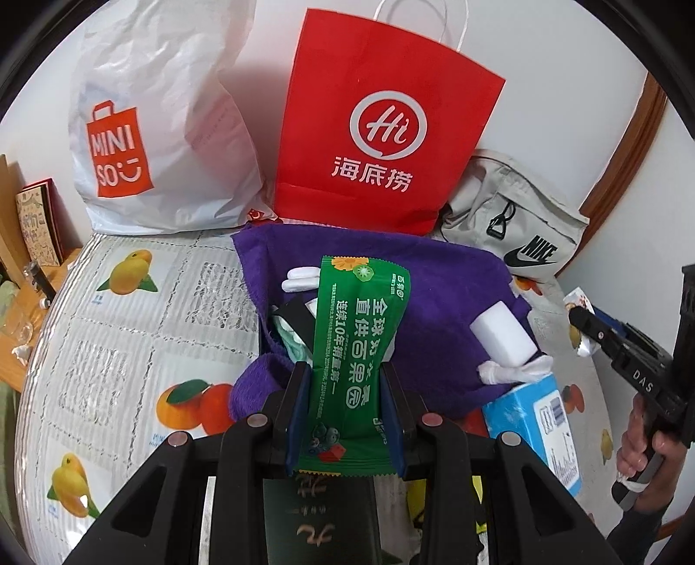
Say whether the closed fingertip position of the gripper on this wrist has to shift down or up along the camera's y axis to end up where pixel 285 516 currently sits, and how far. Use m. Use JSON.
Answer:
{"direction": "down", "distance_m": 0.083}

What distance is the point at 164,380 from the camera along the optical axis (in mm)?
184

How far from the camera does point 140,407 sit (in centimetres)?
16.3

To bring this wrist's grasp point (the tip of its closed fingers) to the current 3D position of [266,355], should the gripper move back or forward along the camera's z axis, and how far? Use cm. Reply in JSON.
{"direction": "forward", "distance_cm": 5.3}

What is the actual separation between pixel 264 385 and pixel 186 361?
8.9 cm

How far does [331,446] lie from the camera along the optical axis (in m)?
0.10

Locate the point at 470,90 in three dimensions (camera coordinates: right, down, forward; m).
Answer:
(0.138, -0.230, 0.196)

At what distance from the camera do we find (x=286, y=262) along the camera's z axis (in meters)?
0.28

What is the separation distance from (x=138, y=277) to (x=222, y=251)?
0.10 metres

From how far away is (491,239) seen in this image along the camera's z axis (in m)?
0.36

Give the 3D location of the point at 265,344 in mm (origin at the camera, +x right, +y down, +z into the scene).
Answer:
(-61, 34, 203)

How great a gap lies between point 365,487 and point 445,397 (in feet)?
0.37

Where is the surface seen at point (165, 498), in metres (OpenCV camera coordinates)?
(-0.043, 0.047, 0.040)

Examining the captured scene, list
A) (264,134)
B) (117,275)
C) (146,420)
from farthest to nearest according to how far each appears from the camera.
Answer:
(264,134)
(117,275)
(146,420)

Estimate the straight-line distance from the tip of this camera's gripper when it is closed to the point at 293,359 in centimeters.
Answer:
8.5

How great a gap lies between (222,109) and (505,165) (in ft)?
1.18

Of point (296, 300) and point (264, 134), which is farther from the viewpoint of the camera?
point (264, 134)

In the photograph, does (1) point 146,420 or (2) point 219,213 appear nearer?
(1) point 146,420

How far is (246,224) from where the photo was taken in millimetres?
307

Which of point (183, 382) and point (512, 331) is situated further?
point (512, 331)

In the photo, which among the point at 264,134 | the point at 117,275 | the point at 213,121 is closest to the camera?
the point at 213,121

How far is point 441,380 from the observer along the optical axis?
0.25 metres

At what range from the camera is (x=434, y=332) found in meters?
0.28

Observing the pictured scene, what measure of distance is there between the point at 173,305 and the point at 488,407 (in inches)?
13.21

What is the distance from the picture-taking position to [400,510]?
171mm

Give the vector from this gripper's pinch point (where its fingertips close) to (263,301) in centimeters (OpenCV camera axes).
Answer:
(-6.6, -3.5, 8.8)
